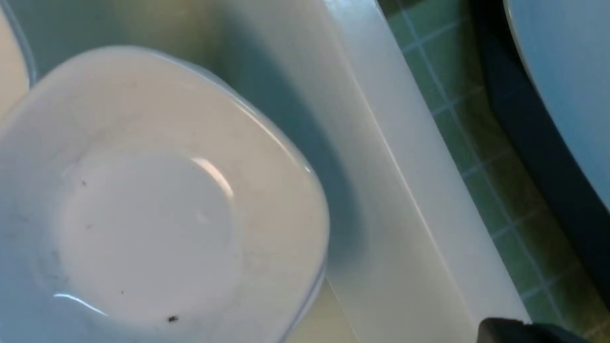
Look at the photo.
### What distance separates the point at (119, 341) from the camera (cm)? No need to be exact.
Its depth is about 23 centimeters.

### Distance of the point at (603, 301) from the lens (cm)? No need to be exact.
Roughly 37 centimeters.

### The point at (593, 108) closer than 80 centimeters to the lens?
yes

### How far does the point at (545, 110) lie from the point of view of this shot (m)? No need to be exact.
Its depth is about 0.33 meters.

